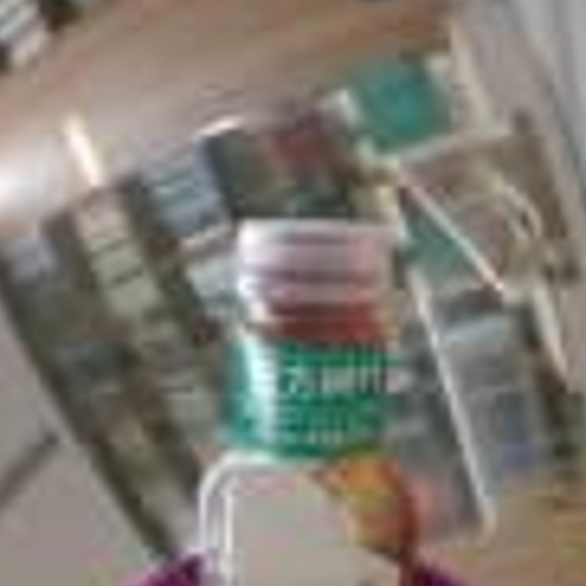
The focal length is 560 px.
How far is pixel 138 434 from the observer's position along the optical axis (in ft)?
9.651

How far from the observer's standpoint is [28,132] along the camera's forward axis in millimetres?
2444

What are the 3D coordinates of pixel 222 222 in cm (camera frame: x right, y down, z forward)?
(-30.3, -30.8, 240.0)

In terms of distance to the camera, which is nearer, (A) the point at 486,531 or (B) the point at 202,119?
(B) the point at 202,119

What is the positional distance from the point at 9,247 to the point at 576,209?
2.771 meters

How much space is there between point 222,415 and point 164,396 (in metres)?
0.318

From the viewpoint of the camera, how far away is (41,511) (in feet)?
9.104

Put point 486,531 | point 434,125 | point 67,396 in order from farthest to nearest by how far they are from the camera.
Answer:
1. point 67,396
2. point 486,531
3. point 434,125

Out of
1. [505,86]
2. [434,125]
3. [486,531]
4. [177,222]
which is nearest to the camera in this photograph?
[505,86]

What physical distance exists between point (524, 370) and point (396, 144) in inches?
44.83

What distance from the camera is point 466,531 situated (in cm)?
275.4

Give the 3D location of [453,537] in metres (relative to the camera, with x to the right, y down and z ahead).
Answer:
(0.887, 1.325, 2.792)

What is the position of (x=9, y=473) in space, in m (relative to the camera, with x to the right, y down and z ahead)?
(-1.553, 0.953, 2.681)

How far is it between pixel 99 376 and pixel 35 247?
761mm

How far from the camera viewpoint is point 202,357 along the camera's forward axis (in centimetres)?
265.7

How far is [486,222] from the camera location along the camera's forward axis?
30.26 inches

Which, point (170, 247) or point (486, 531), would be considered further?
point (486, 531)

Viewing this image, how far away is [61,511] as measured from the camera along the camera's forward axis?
288.7cm

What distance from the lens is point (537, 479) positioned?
8.371 ft

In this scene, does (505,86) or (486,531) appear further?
(486,531)

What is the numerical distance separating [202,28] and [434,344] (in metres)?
1.667

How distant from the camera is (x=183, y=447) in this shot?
2902 mm

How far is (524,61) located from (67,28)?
224.3cm
